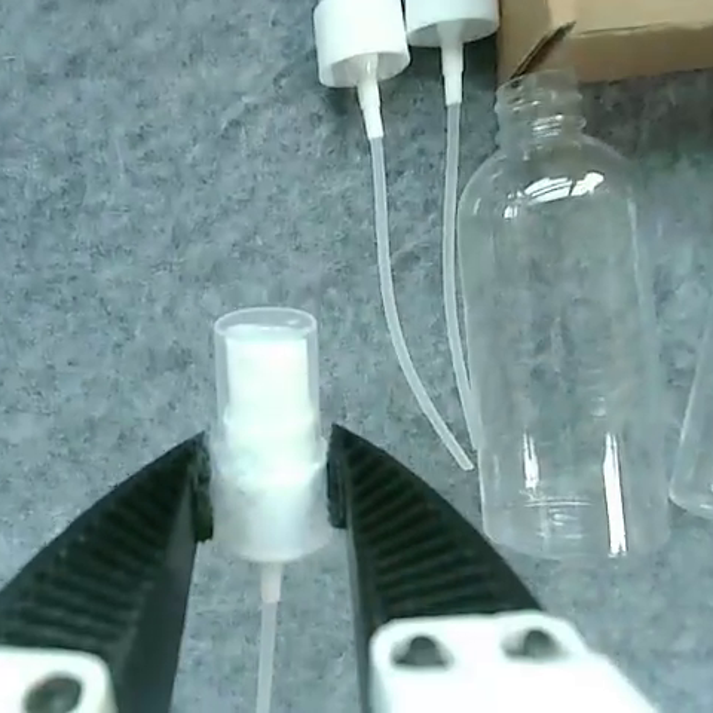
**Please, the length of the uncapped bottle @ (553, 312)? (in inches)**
5.1

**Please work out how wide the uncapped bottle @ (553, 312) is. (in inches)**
1.9

